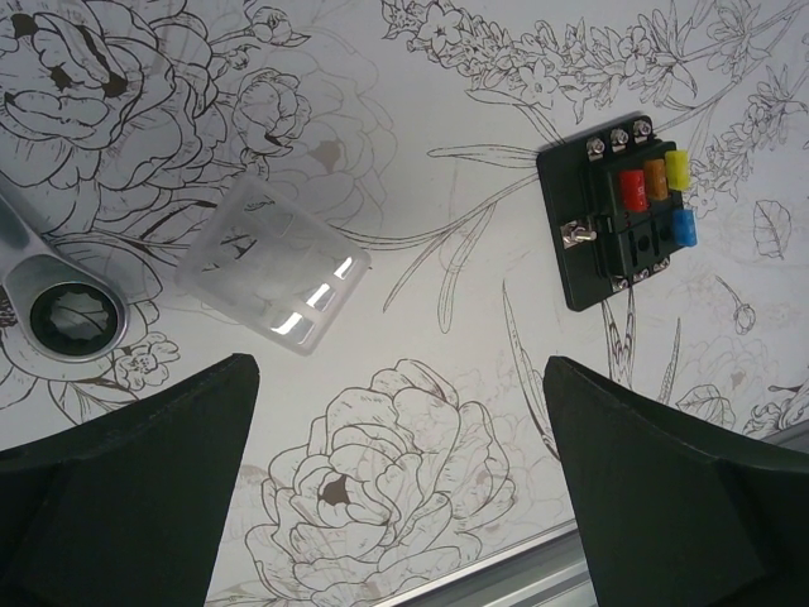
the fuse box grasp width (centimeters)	7.1
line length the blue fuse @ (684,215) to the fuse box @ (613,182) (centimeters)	4.5
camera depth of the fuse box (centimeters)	23.5
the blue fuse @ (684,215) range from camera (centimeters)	24.8
